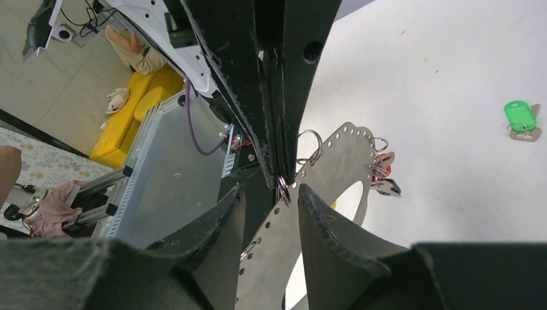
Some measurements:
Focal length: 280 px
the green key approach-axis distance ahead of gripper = 16.6 centimetres.
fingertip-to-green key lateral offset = 29.2 centimetres to the right.
